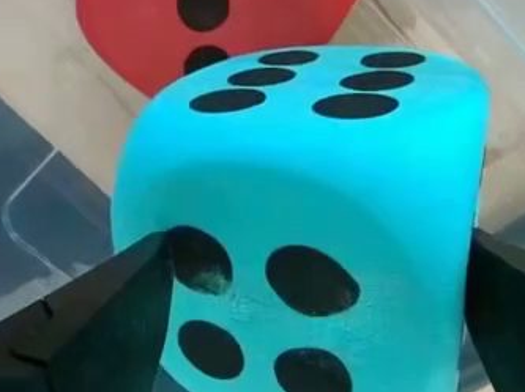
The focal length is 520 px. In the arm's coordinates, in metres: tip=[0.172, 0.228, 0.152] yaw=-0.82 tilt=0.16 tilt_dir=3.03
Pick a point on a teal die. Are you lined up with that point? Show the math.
Teal die: at (303, 151)
Going straight down, the gripper lands at: (324, 259)
Gap right in the image ≈ -0.005 m
Gap up in the image ≈ 0.027 m
Image right, in the arm's axes = (cos(yaw), sin(yaw)) = (cos(-0.82), sin(-0.82)) = (0.682, -0.731)
Image up, in the arm's axes = (-sin(yaw), cos(yaw)) = (0.731, 0.682)
Move = gap right × image right + gap up × image up = -0.005 × (0.682, -0.731) + 0.027 × (0.731, 0.682) = (0.016, 0.022) m
Target = tip + move = (0.172, 0.228) + (0.016, 0.022) = (0.188, 0.250) m
Distance to move = √(0.016² + 0.022²) = 0.027 m
Lined up (within 0.02 m)? 0.027 ≥ 0.02, so no
